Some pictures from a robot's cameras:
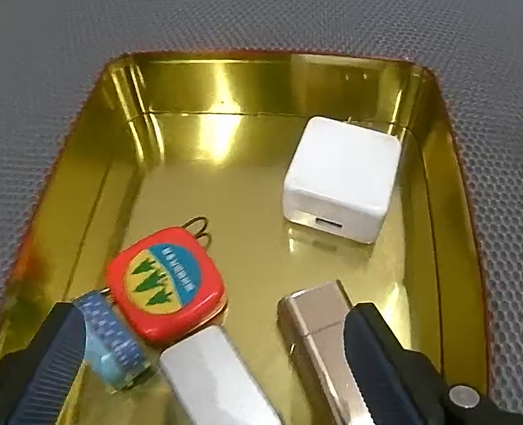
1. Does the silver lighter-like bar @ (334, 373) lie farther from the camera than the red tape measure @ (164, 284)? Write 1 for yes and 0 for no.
0
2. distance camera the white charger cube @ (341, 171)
Roughly 19.5 cm.
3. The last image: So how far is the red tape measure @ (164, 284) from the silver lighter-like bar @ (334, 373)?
7.8 cm or so.
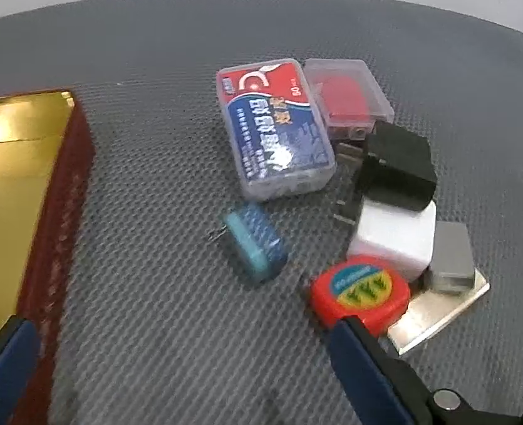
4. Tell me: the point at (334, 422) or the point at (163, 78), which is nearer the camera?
the point at (334, 422)
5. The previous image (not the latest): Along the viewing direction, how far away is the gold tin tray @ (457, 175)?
It's 17.6 cm away.
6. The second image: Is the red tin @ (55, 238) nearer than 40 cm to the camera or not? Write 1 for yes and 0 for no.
1
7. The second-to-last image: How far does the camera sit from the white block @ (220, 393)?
The camera is 15.8 cm from the white block @ (220, 393).
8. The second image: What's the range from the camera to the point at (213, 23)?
Somewhere near 37.5 cm.
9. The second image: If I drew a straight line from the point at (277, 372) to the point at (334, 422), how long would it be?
Straight line: 4.1 cm.
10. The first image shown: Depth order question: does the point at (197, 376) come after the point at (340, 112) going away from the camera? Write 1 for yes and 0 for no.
0
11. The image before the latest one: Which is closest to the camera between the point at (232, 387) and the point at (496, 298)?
The point at (232, 387) is closer to the camera.
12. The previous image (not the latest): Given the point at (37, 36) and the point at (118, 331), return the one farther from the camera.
the point at (37, 36)
